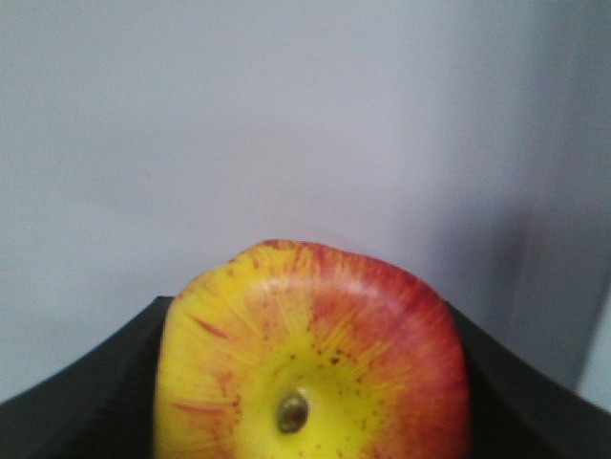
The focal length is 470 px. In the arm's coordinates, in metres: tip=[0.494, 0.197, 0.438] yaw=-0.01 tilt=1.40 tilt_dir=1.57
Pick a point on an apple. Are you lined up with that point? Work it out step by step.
Apple: pixel (315, 358)
Where the gripper would land if it went straight down: (304, 329)
Offset right in the picture ≈ 0.003 m
Offset up in the picture ≈ -0.024 m
Picture right, in the arm's axes = (cos(yaw), sin(yaw)) = (cos(-0.01), sin(-0.01)) = (1.000, -0.010)
Picture up, in the arm's axes = (-sin(yaw), cos(yaw)) = (0.010, 1.000)
Move = offset right * picture right + offset up * picture up = 0.003 * (1.000, -0.010) + (-0.024) * (0.010, 1.000) = (0.003, -0.024) m
Goal = tip + move = (0.494, 0.197) + (0.003, -0.024) = (0.497, 0.173) m
Distance to move = sqrt(0.003^2 + (-0.024)^2) = 0.024 m
Lined up (within 0.02 m)? 0.024 >= 0.02, so no
